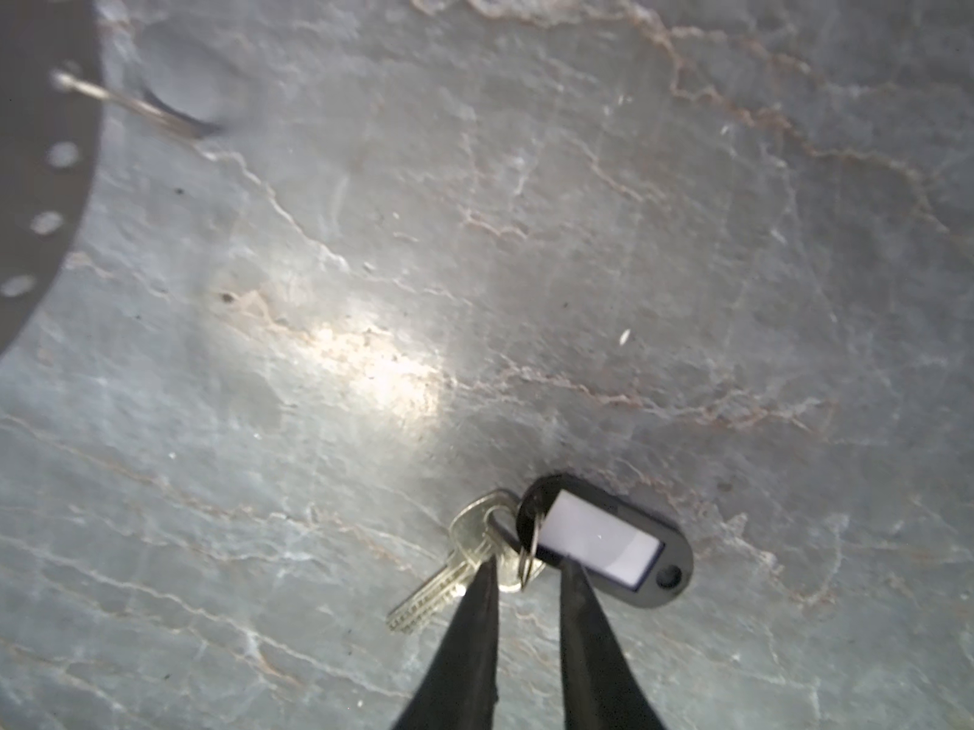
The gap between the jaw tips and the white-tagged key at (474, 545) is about 0.7 in.
